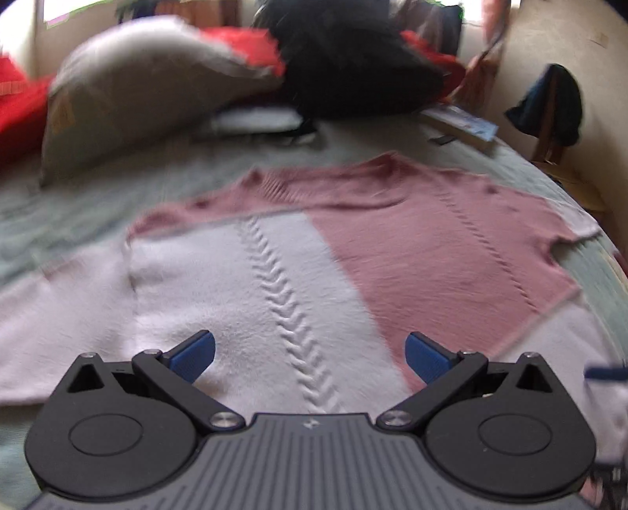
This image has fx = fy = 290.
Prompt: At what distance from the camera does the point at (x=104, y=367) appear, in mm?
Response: 74 mm

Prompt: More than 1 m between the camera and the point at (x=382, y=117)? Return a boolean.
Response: false

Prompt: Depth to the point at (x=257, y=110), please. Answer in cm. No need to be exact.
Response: 51 cm

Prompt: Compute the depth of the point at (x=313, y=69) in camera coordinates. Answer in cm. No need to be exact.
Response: 43 cm

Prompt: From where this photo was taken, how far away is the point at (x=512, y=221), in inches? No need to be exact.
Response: 12 in

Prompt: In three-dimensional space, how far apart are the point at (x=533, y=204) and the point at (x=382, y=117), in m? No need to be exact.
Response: 0.36 m

